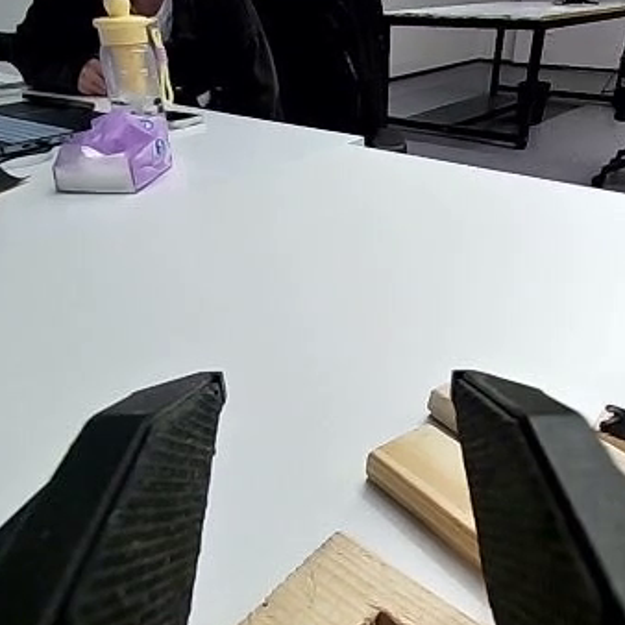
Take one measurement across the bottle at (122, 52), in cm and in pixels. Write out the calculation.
Physical size ~ 8.5 cm
Edge pixels: (100, 56), (162, 45)
Size in pixels = sqrt((162 - 100)**2 + (56 - 45)**2) = 63 px
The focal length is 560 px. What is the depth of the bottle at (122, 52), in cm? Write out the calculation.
Distance from the camera = focal length * physical size / size in pixels = 560 * 8.5 / 63 = 75.6 cm
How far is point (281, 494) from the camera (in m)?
0.258
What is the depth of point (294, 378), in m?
0.335
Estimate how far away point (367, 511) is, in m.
0.249
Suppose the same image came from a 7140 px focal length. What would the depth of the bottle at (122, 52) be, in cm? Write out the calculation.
Distance from the camera = focal length * physical size / size in pixels = 7140 * 8.5 / 63 = 963.3 cm
